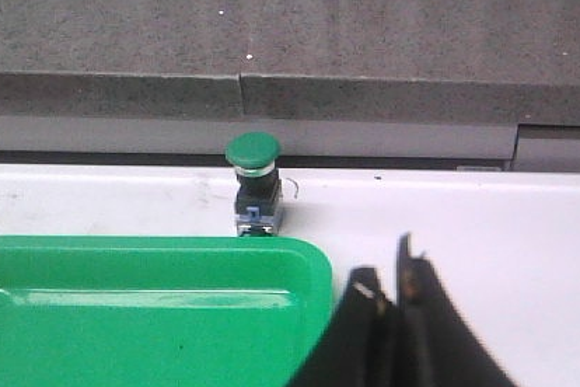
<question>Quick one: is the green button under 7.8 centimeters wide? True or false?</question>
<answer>true</answer>
